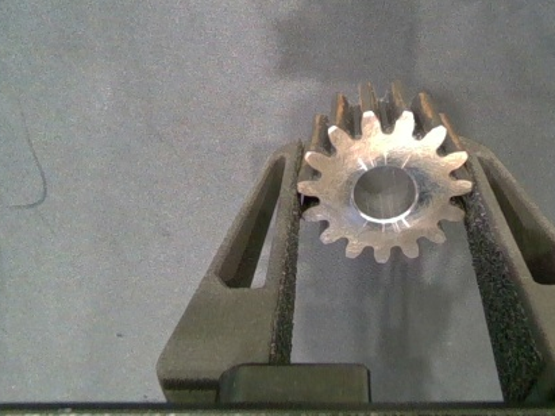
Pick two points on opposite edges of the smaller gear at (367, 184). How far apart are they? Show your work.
Physical size ≈ 3.8 cm
Opposite edges: (314, 221), (446, 131)
Apparent size = sqrt((446 - 314)^2 + (221 - 131)^2) = 160 px
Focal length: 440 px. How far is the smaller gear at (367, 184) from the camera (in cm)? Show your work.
Depth = focal length * physical size / apparent size = 440 * 3.8 / 160 = 10.4 cm
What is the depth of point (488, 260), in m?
0.092
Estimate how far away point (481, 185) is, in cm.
9.6
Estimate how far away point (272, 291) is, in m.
0.074
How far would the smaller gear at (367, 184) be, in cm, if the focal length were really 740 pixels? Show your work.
Depth = focal length * physical size / apparent size = 740 * 3.8 / 160 = 17.6 cm
